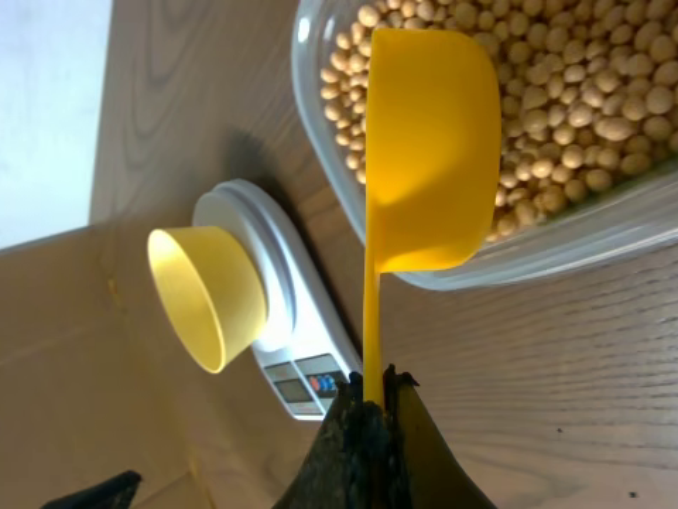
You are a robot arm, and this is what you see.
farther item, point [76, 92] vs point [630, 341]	point [76, 92]
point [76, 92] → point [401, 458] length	70.3 cm
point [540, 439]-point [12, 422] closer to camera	point [540, 439]
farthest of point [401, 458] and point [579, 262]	point [579, 262]
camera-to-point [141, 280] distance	83.0 cm
